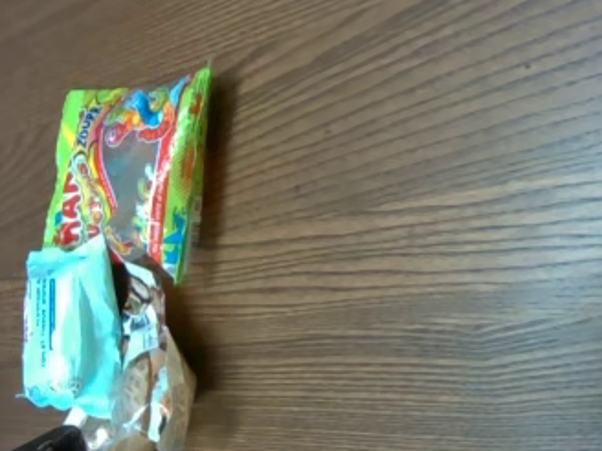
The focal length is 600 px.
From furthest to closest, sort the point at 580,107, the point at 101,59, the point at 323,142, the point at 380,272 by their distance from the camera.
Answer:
the point at 101,59, the point at 323,142, the point at 380,272, the point at 580,107

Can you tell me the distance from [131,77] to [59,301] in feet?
0.57

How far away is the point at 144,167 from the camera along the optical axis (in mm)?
403

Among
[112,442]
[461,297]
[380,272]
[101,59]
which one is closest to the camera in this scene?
[461,297]

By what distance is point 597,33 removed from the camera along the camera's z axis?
28.1cm

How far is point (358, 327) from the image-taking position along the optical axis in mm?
354

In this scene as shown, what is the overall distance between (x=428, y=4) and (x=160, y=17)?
21.5 cm

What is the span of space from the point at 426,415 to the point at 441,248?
9.5 cm

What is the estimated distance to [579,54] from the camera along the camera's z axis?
28.6 centimetres

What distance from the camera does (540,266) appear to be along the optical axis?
11.58 inches

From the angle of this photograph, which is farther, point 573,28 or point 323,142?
point 323,142

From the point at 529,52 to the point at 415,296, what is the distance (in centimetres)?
14.5

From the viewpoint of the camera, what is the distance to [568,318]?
0.936 feet

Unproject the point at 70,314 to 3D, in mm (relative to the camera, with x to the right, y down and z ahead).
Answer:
(-158, 62, 434)

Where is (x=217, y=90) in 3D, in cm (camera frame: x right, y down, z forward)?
(-5.6, -9.3, 42.3)

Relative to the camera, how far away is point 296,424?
37.8 cm

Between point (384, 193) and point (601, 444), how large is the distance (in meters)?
0.18

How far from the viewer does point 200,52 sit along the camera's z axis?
0.43 metres

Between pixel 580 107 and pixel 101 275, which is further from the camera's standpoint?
pixel 101 275

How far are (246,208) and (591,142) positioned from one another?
0.721ft

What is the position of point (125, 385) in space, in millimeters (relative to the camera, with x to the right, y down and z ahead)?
(-114, 106, 407)

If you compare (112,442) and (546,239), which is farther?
(112,442)

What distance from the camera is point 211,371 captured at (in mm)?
419
